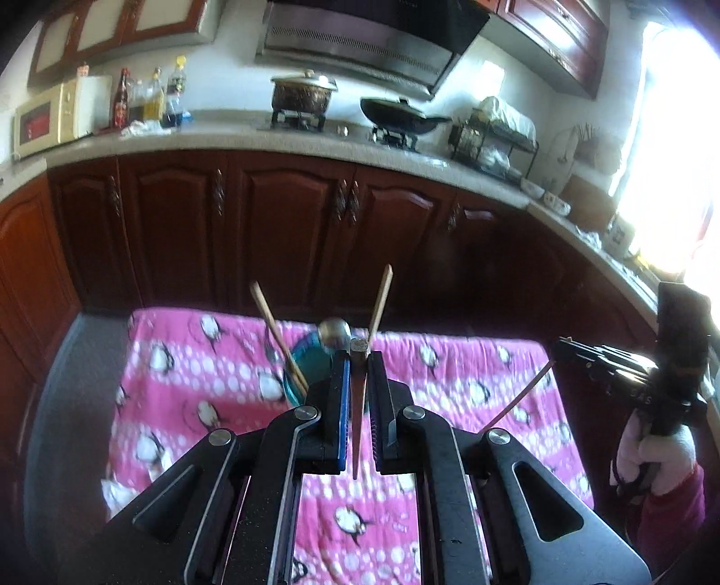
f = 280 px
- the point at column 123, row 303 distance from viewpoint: 0.886 meters
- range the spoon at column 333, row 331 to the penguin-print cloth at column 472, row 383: 0.321 meters
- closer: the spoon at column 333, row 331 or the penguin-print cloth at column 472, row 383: the spoon
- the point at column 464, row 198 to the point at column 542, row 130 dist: 1.149 meters
